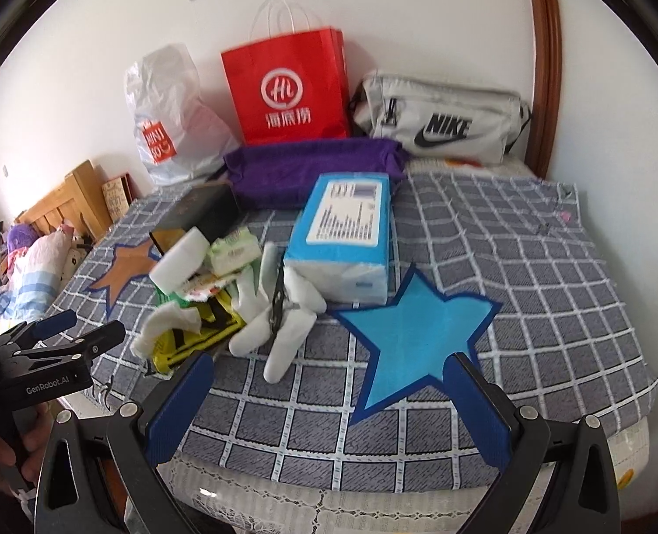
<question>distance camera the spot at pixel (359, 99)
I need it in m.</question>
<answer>About 0.511 m</answer>
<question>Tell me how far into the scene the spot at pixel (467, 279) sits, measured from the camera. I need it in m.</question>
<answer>About 0.244 m</answer>
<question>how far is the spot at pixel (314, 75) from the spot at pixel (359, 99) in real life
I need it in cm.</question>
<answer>About 13.3 cm</answer>
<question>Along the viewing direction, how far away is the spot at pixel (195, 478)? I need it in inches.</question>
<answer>About 5.7 in</answer>
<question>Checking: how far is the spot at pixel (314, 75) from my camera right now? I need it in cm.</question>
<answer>About 41.9 cm</answer>
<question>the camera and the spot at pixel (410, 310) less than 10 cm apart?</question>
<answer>No</answer>
